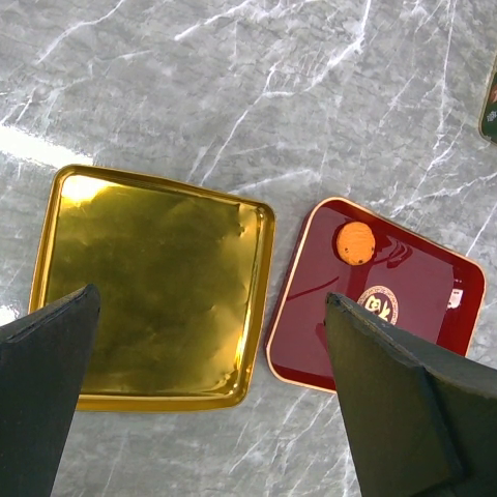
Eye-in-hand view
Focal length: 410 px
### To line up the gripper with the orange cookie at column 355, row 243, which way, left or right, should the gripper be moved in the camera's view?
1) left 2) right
2

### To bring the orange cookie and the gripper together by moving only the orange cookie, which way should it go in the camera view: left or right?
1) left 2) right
1

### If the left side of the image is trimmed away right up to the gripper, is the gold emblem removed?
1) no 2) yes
1

